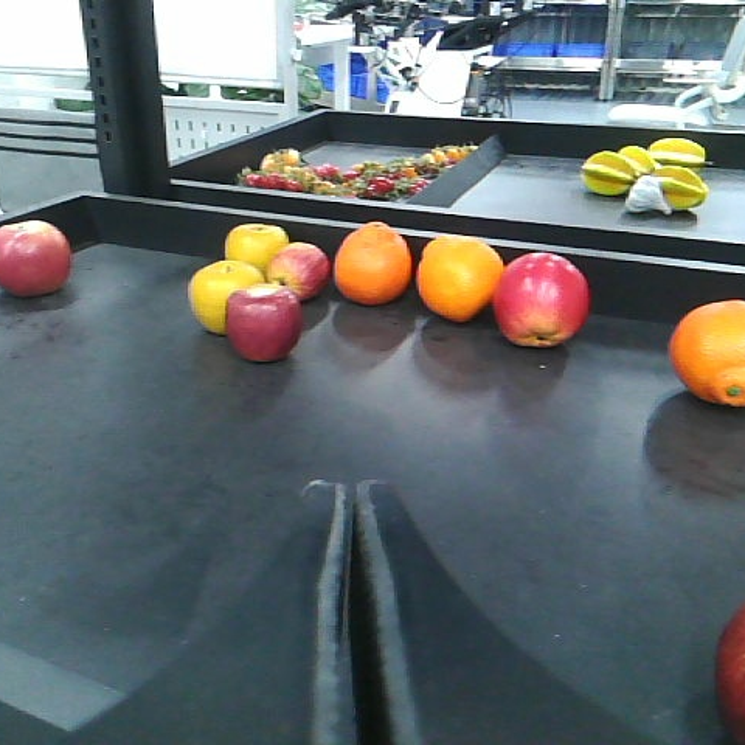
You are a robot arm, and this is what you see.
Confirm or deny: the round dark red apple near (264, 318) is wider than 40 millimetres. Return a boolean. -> true
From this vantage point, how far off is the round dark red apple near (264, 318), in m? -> 0.753 metres
